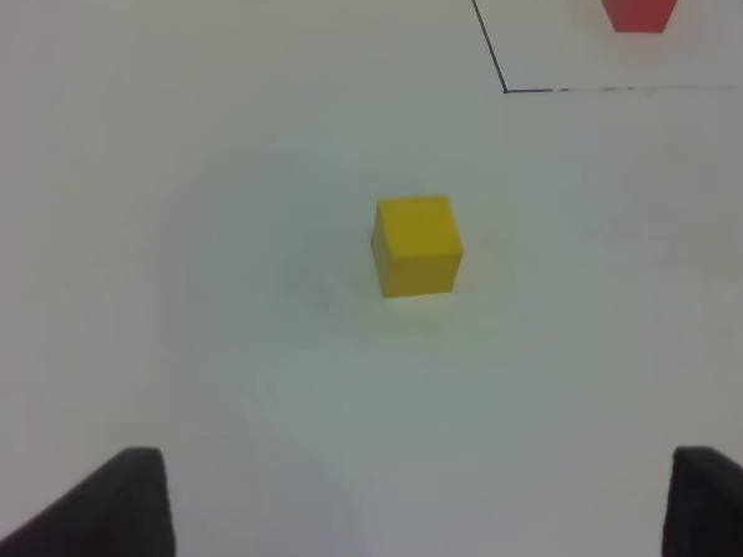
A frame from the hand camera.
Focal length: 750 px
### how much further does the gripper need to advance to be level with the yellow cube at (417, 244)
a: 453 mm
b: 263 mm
b

